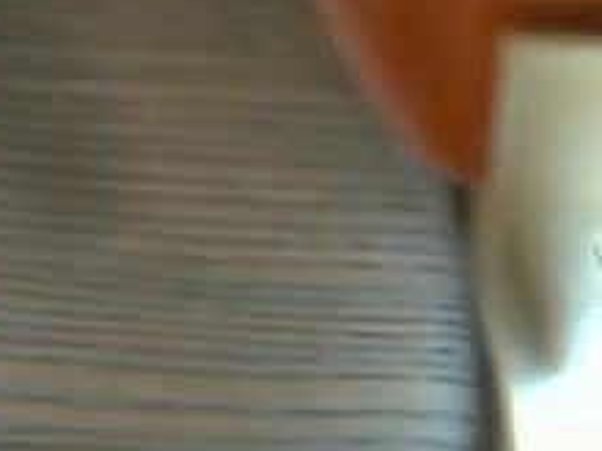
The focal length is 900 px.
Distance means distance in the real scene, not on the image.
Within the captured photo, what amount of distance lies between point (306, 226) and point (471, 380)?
1.33 inches

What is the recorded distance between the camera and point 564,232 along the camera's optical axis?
0.10 m

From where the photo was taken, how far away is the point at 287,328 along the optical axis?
0.412 feet

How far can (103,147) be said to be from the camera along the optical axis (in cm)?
11.5

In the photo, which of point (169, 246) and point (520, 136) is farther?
point (169, 246)

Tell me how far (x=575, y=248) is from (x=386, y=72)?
1.14 inches

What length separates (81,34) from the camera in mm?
109

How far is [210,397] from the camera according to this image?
0.13 metres

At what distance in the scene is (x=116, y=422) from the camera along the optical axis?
134 millimetres

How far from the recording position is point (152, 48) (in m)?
0.11

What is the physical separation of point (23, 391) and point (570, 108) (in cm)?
8.7

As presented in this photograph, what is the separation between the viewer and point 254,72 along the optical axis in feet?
0.36

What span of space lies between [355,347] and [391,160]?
29 millimetres

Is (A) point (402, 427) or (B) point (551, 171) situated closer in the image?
(B) point (551, 171)

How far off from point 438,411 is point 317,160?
0.141 feet

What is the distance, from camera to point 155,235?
0.12 meters

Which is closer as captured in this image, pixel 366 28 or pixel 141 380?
pixel 366 28

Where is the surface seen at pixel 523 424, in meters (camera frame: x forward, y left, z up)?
(0.109, -0.028, -0.025)

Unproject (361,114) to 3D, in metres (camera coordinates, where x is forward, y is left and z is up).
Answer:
(0.111, -0.008, 0.014)

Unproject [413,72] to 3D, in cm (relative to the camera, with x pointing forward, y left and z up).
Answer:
(9.6, -1.2, 1.6)
